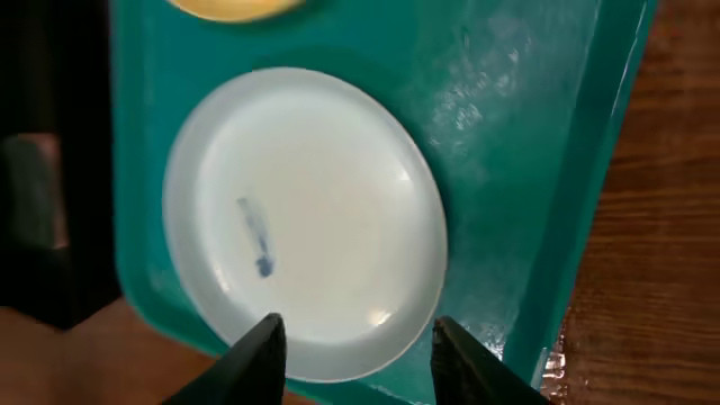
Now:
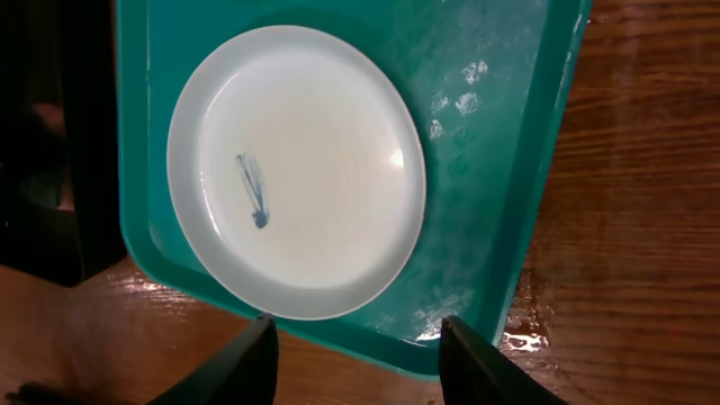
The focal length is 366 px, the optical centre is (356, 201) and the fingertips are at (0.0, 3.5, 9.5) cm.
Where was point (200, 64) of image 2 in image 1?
[197, 102]
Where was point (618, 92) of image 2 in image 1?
[668, 152]
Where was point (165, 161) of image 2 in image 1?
[162, 203]
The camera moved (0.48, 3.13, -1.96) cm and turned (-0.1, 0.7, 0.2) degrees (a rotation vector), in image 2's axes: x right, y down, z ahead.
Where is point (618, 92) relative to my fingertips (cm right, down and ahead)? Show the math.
Match in image 1: (668, 152)
Lens distortion: small
With the camera's turn undone = (668, 152) rotated by (0.1, -0.7, -0.2) degrees = (660, 151)
Shift in y = 151 - 92 = 59 px
Pixels from centre = 151 - 201 = -50 px
Depth = (focal length × move down - pixels from centre × move ahead) / shift = (366 × 3.13 - (-50) × (-1.96)) / 59 = (1145.58 - 98) / 59 = 1047.58 / 59 = 17.8 cm
Right of the camera ≈ 12.9 cm
Down from the camera ≈ -5.3 cm
Offset = (right, down, depth) - fingertips = (12.9, -5.3, 17.8) - (0.0, 3.5, 9.5) = (12.9, -8.8, 8.3) cm
Would closing now pinch that exact spot? no
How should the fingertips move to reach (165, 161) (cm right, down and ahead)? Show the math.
Match in image 1: (162, 203)
Lens distortion: small
With the camera's turn undone = (162, 203) rotated by (0.1, -0.7, -0.2) degrees = (156, 203)
Shift in y = 203 - 161 = 42 px
Pixels from centre = 203 - 201 = 2 px
Depth = (focal length × move down - pixels from centre × move ahead) / shift = (366 × 3.13 - 2 × (-1.96)) / 42 = (1145.58 - (-3.92)) / 42 = 1149.5 / 42 = 27.4 cm
Right of the camera = (x - centre x) × depth / focal length = (165 - 356) × 27.4 / 366 = -14.3 cm
Down from the camera = (y - centre y) × depth / focal length = (161 - 201) × 27.4 / 366 = -3.0 cm
Offset = (right, down, depth) - fingertips = (-14.3, -3.0, 27.4) - (0.0, 3.5, 9.5) = (-14.3, -6.5, 17.9) cm
Would closing now pinch that exact spot? no
